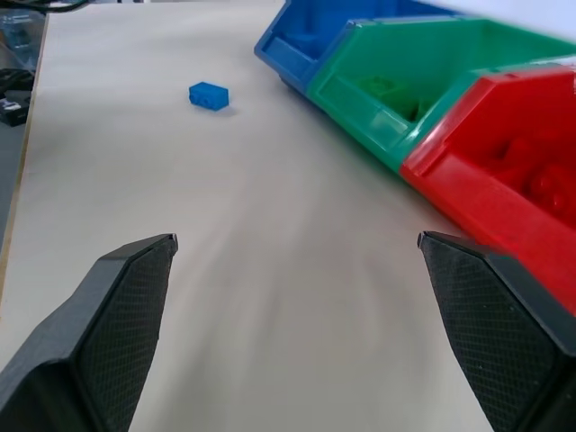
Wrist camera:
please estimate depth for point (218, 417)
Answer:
The camera is 12.3 centimetres from point (218, 417).
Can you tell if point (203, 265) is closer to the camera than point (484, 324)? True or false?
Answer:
False.
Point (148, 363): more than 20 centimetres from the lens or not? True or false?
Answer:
False.
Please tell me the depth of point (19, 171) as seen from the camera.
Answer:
Depth: 23.2 centimetres.
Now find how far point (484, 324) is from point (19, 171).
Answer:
roughly 27.3 centimetres
